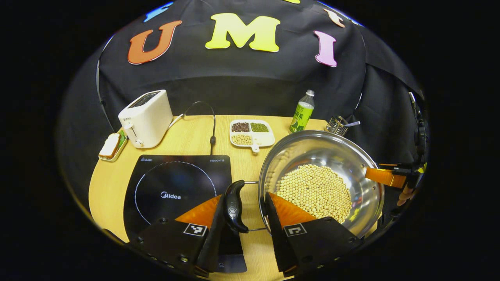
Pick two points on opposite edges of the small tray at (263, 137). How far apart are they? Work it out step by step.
Actual size ≈ 15.3 cm
Edge pixels: (229, 136), (274, 136)
Size in the image = 274 - 229 = 45 px
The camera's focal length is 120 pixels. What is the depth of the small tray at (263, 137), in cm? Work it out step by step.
Distance from the camera = focal length * actual size / size in the image = 120 * 15.3 / 45 = 40.8 cm
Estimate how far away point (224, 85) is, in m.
0.533
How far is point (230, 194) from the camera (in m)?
0.128
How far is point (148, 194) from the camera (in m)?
0.174
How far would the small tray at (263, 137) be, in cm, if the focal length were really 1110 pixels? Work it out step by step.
Distance from the camera = focal length * actual size / size in the image = 1110 * 15.3 / 45 = 377.4 cm
